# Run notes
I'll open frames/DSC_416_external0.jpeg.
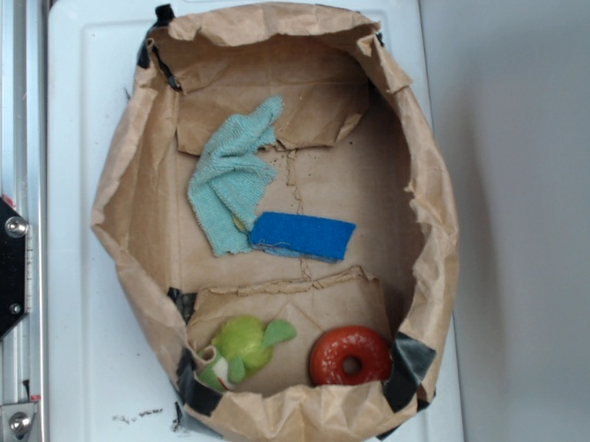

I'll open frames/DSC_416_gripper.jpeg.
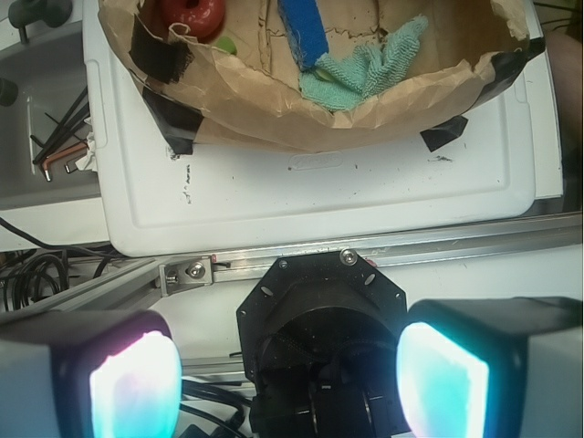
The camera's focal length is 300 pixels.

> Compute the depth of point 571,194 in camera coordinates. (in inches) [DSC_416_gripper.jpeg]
10.6
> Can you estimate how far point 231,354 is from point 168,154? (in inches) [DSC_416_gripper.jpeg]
8.3
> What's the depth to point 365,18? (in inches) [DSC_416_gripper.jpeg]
10.1
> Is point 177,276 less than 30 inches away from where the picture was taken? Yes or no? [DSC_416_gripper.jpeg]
Yes
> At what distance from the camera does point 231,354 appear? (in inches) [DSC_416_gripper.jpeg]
12.1
